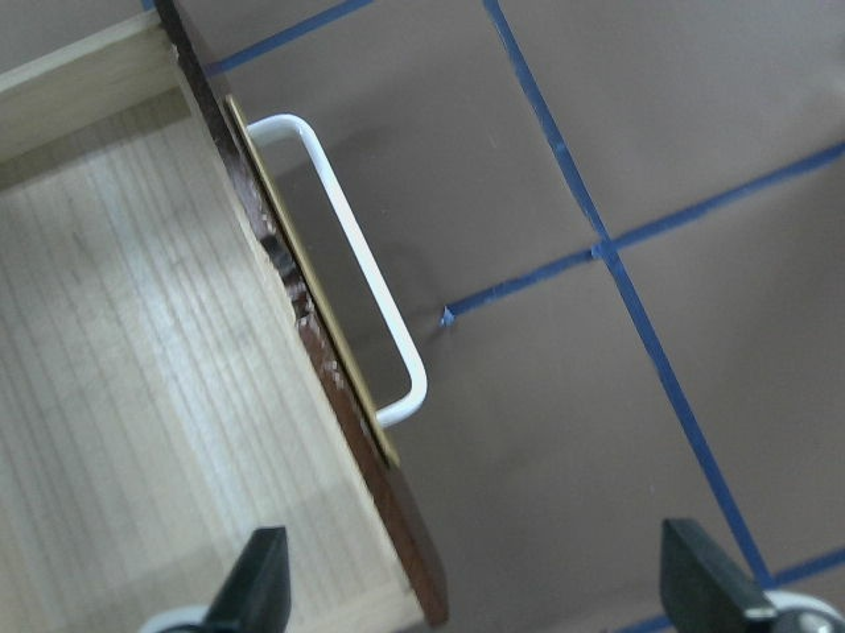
Measured in the wrist cam image, the white handle located at (273, 128)'s vertical distance from the end effector's aim line is 14 centimeters up.
The forward offset of the white handle located at (273, 128) from the gripper's fingertips along the tool axis is 17 centimeters.
Horizontally, the white handle located at (273, 128) is offset from the gripper to the left.
